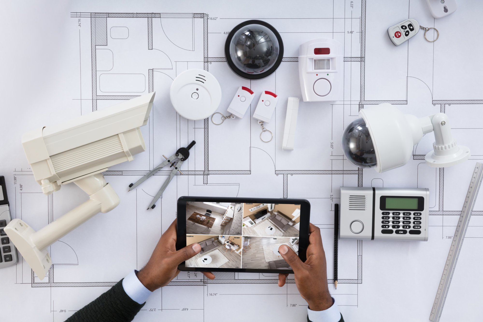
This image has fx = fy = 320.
The real-world distance between the surface at <244, 89> and the digital tablet located at <242, 233> is approximately 28 centimetres.
A straight line from the white dome camera located at <398, 139> to the drafting compass located at <174, 163> would be 41 centimetres long.
Taking depth into account, the white cctv bullet camera located at <79, 168> and the black pencil located at <335, 243> are 51 centimetres apart.
